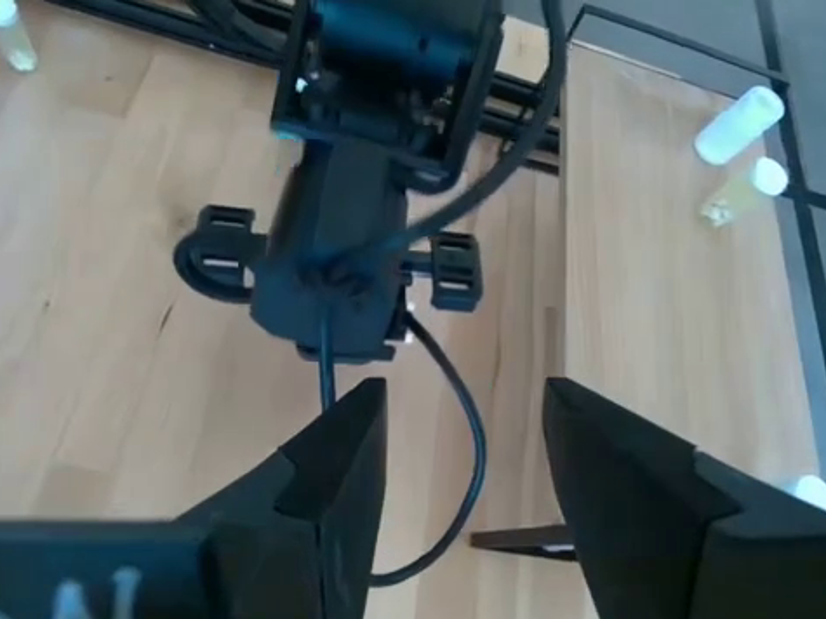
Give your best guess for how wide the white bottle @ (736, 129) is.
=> 3.4 cm
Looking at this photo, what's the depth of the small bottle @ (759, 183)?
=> 39.9 cm
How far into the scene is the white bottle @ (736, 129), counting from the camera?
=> 44.5 cm
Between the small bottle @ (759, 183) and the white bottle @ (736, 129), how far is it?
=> 7.2 cm
